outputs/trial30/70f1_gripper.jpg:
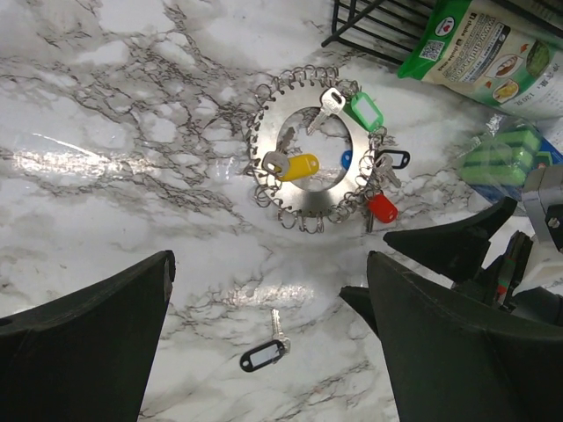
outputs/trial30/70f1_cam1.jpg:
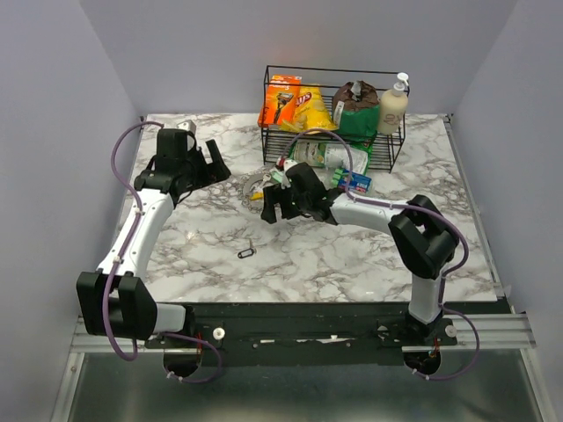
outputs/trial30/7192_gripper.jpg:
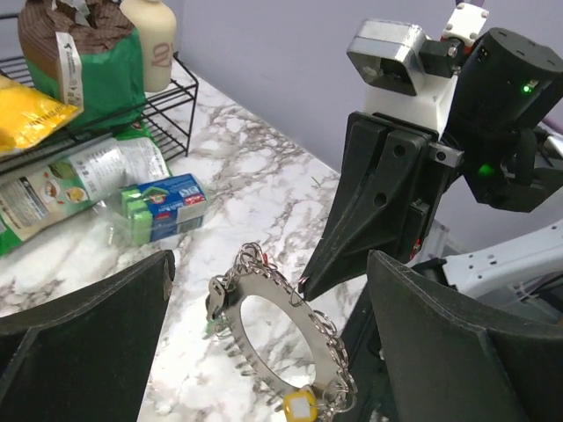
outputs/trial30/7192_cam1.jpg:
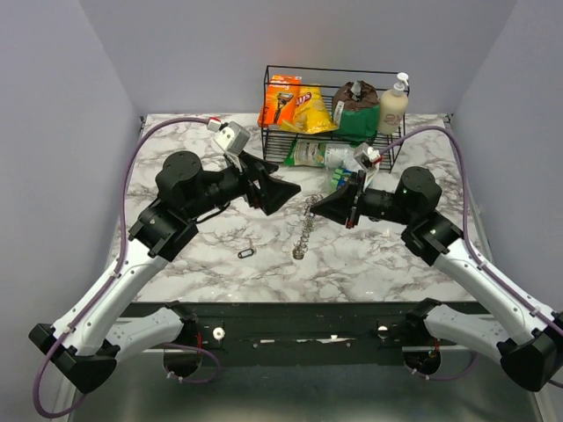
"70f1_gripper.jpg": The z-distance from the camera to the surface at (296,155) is 0.353m.
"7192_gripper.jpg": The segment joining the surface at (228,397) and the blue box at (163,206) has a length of 0.284m.
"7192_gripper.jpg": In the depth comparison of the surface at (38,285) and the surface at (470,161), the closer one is the surface at (470,161).
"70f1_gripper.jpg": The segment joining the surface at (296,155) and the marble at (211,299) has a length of 0.166m.
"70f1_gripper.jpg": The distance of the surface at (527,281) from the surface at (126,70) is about 0.342m.
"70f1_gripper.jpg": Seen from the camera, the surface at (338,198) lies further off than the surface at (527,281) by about 0.146m.
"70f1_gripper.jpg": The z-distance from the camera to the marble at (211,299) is 0.332m.
